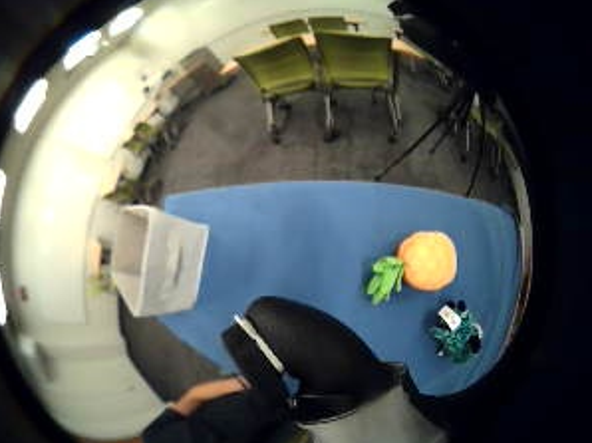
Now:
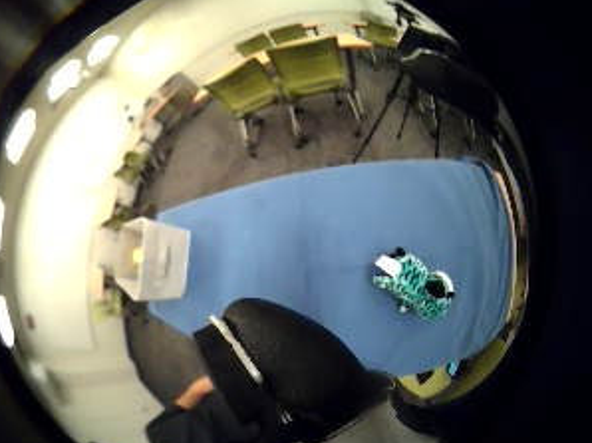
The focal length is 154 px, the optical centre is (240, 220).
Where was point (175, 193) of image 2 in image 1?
[186, 172]
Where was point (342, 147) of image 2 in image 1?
[375, 151]
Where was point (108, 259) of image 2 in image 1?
[108, 233]
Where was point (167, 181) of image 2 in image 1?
[178, 158]
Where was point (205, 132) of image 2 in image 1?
[225, 110]
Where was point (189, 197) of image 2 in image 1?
[201, 178]
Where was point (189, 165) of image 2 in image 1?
[204, 144]
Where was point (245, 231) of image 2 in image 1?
[295, 248]
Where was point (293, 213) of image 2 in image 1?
[360, 238]
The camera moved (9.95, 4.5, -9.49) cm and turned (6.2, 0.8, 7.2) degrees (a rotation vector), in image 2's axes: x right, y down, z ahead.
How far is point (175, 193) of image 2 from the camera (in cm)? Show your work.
Match in image 1: (186, 172)
Lens distortion: small
Without the rotation = (186, 172) rotated by (-6.2, -0.8, -7.2) degrees = (180, 197)
Parallax in x = 180 - 175 = 5 px, too small to triangulate
Estimated depth: about 189.8 cm
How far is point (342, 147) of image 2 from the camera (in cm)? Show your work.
Match in image 1: (375, 151)
Lens distortion: too large to triangulate
Estimated depth: about 91.7 cm
